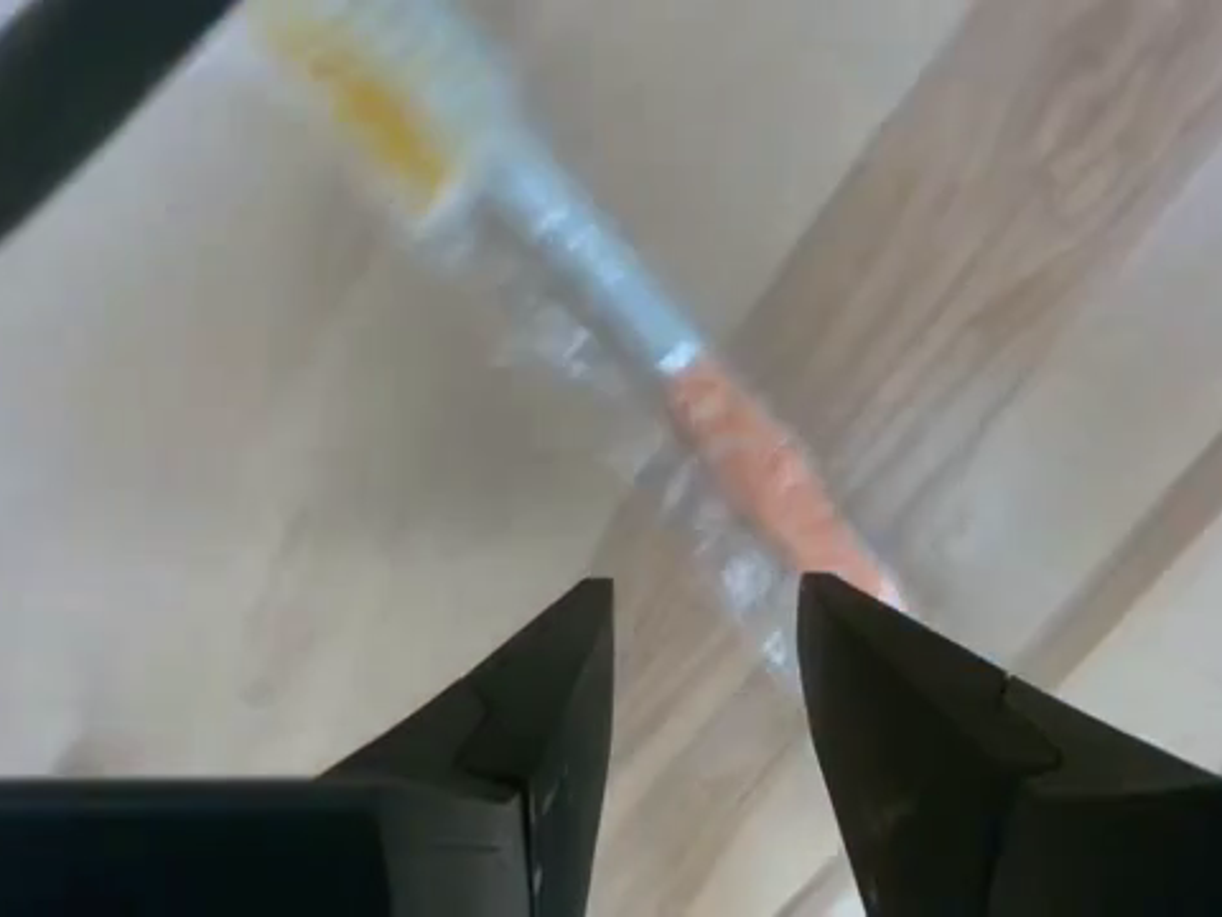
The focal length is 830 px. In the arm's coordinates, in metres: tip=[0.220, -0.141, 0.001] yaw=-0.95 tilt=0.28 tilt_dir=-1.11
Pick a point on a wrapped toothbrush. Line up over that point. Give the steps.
Wrapped toothbrush: at (660, 406)
Going straight down, the gripper lands at: (676, 552)
Offset right in the picture ≈ -0.003 m
Offset up in the picture ≈ 0.023 m
Picture right, in the arm's axes = (cos(yaw), sin(yaw)) = (cos(-0.95), sin(-0.95)) = (0.582, -0.813)
Picture up, in the arm's axes = (-sin(yaw), cos(yaw)) = (0.813, 0.582)
Move = offset right × picture right + offset up × picture up = -0.003 × (0.582, -0.813) + 0.023 × (0.813, 0.582) = (0.017, 0.016) m
Target = tip + move = (0.220, -0.141) + (0.017, 0.016) = (0.237, -0.125) m
Distance to move = √(0.017² + 0.016²) = 0.023 m
Lined up before the move (within 0.02 m)? 0.023 ≥ 0.02, so no
